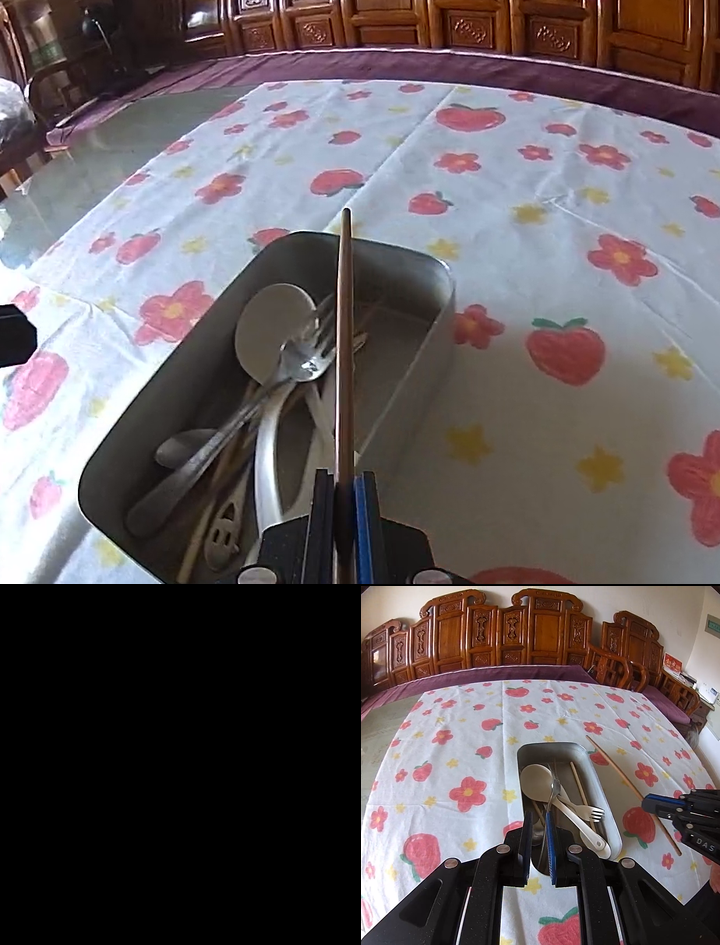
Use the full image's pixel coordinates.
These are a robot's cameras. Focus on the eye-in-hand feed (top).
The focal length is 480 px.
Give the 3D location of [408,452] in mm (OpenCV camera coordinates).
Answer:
(26, 82, 237)

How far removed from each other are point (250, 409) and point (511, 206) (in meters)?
0.265

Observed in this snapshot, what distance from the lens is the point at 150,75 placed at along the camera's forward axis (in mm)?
1550

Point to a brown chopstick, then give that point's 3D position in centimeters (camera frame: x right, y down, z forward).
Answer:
(344, 342), at (-0.5, 1.6, 15.3)

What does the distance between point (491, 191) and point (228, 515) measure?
1.076 feet

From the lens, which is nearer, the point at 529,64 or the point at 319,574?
the point at 319,574

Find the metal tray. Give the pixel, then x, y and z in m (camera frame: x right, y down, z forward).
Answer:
[417, 382], at (0.027, 0.042, 0.222)

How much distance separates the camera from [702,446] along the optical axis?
20.7cm

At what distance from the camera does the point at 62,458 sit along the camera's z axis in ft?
0.864

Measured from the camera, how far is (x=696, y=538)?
172 mm

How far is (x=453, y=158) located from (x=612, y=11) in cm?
89.0

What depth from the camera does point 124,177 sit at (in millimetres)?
584

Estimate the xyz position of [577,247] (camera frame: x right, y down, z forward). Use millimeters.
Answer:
(163, -38, 336)

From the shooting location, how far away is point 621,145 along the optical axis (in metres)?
0.453

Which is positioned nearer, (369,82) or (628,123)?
(628,123)

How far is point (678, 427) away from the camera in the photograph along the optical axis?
0.218 metres

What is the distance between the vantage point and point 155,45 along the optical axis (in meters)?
1.642

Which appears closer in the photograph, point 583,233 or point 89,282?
point 583,233

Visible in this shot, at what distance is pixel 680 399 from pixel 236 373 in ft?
0.888
